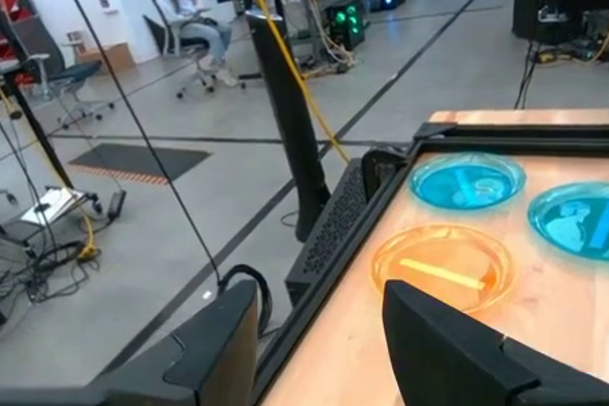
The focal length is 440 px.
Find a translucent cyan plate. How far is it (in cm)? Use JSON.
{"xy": [462, 181], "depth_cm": 64.0}
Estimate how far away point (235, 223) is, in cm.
242.9
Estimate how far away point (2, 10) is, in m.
2.18
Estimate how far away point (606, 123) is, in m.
0.67
